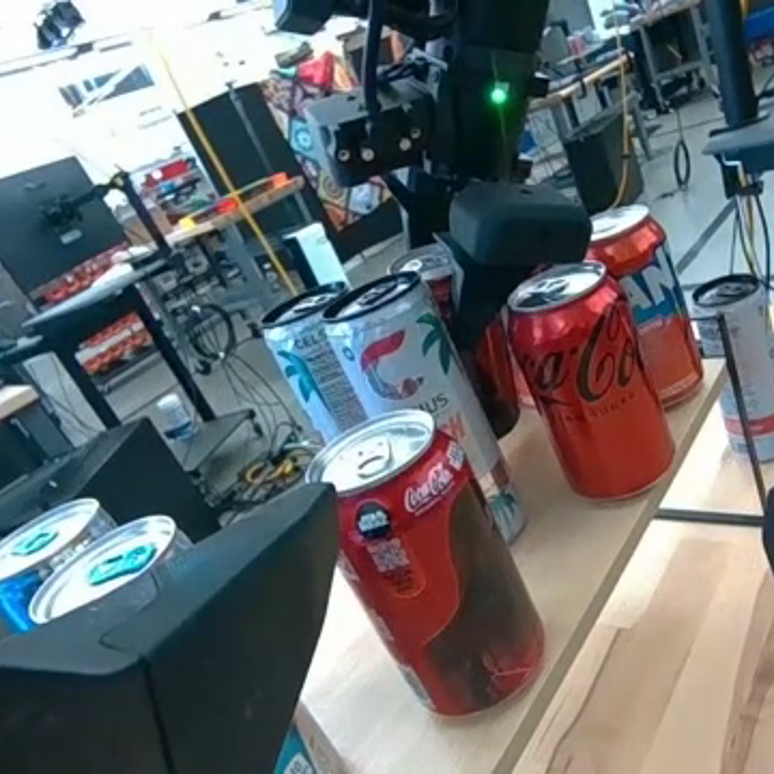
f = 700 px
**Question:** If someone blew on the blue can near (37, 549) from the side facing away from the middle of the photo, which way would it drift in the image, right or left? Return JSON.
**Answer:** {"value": "right"}

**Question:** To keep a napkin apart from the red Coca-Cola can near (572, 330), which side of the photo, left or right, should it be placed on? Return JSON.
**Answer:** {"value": "left"}

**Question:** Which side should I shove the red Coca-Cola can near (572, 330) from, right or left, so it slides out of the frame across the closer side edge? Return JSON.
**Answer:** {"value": "left"}

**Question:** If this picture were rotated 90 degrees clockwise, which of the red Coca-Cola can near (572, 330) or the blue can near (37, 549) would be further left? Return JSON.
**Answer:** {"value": "the blue can"}

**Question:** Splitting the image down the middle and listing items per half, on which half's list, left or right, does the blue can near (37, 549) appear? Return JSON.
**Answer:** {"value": "left"}

